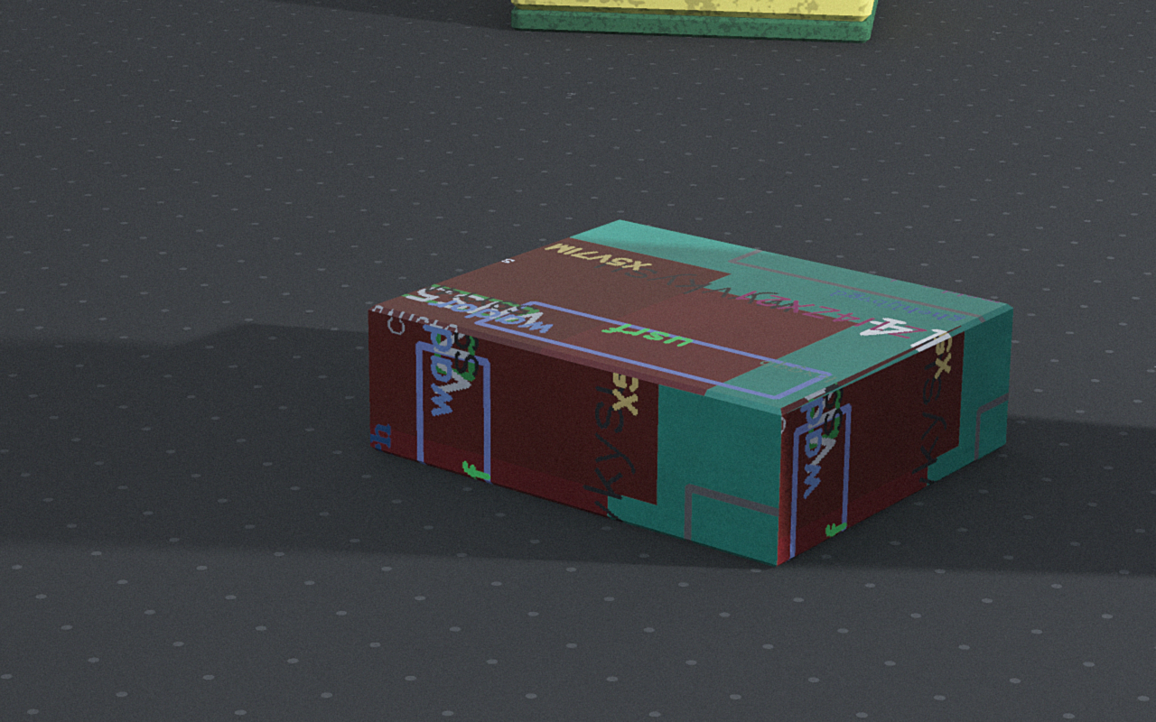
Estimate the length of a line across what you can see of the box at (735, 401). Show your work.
Actual span ≈ 10.7 cm
Edge pixels: (369, 322), (984, 455)
Span in the image = sqrt((984 - 369)^2 + (455 - 322)^2) = 629 px
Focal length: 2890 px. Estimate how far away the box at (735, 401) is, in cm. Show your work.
Depth = focal length * actual span / span in the image = 2890 * 10.7 / 629 = 49.2 cm
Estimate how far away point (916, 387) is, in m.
0.47
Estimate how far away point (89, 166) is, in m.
0.68
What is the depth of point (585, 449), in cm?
46.5
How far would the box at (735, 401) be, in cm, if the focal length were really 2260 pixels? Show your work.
Depth = focal length * actual span / span in the image = 2260 * 10.7 / 629 = 38.4 cm
